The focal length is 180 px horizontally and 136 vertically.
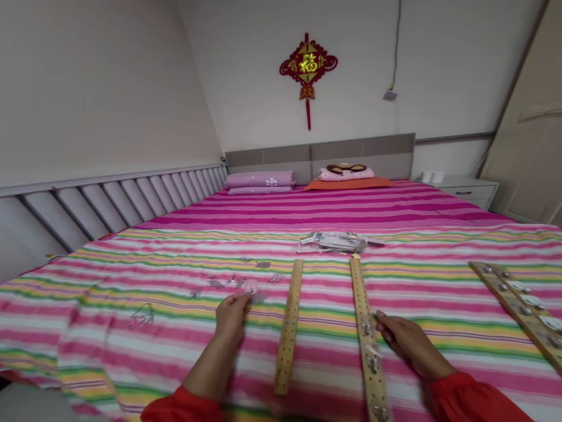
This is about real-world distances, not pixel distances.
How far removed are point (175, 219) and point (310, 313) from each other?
1.165 meters

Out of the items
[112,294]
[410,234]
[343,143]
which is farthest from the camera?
[343,143]

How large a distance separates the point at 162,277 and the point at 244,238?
0.361 meters

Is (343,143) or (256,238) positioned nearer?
(256,238)

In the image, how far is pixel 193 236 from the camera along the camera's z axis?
955 millimetres

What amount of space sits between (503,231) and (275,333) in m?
0.996

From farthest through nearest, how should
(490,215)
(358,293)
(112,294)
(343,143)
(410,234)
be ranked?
(343,143) → (490,215) → (410,234) → (112,294) → (358,293)

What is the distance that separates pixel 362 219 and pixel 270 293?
71.9 cm

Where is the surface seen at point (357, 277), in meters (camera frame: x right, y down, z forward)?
(0.223, 0.257, 0.527)

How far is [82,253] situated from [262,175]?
4.551 ft

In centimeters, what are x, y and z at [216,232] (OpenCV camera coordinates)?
(-34.0, 15.1, 98.2)

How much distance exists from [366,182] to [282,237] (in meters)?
1.281

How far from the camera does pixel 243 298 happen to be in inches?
17.20

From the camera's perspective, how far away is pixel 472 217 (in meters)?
0.943

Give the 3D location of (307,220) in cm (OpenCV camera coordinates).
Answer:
(15.2, 7.2, 103.1)

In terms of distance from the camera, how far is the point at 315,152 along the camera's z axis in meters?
2.021

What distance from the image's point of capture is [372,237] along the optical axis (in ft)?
2.531

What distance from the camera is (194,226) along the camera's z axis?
1083 millimetres

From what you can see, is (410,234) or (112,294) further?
(410,234)

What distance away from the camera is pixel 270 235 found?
88.9cm

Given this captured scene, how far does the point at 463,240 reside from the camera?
684 mm

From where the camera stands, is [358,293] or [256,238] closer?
[358,293]

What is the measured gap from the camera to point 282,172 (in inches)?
69.83
